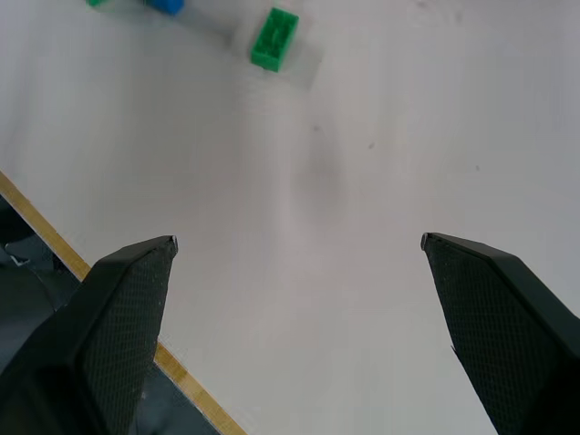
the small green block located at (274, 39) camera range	19.3 cm.
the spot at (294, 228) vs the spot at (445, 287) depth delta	9.0 cm.
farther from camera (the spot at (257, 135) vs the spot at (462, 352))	The spot at (257, 135).
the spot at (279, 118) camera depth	19.8 cm.
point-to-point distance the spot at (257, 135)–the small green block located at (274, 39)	5.3 cm.
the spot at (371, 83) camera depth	20.7 cm.
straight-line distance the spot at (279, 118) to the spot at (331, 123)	2.9 cm.
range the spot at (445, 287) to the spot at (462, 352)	1.6 cm.
